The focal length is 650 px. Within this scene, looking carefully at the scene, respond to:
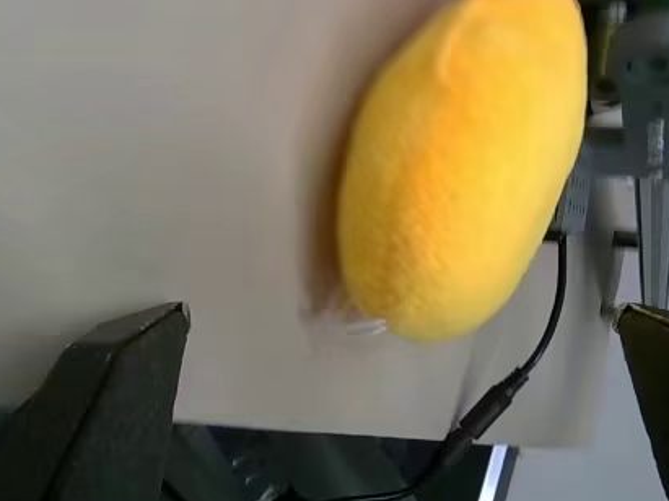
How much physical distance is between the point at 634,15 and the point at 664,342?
0.675 feet

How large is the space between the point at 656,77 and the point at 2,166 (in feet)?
0.823

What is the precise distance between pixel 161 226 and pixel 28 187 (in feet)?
0.076

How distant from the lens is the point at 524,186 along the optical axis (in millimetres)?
131

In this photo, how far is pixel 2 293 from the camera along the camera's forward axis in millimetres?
83

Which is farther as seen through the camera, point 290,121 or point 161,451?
point 290,121

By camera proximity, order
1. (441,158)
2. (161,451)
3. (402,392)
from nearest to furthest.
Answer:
(161,451)
(441,158)
(402,392)

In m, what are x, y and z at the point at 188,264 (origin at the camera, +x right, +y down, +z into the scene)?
(-0.025, 0.002, 0.110)

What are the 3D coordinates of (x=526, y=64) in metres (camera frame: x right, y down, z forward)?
(0.038, -0.037, 0.128)

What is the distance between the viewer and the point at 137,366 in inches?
3.11

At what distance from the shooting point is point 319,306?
0.490 feet

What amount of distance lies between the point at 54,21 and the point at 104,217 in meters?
0.027

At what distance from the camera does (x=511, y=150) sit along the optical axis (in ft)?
0.416

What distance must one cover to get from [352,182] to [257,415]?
0.173 ft

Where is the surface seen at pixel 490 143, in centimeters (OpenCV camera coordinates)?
(3.0, -2.0, 12.3)

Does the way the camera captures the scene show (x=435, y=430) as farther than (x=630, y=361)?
Yes

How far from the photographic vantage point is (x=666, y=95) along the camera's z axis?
0.872 ft

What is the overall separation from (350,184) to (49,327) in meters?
0.065

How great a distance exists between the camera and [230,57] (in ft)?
0.369

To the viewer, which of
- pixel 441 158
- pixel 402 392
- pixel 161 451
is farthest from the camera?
pixel 402 392

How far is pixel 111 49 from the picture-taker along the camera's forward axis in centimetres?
9.2

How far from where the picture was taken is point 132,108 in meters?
0.097
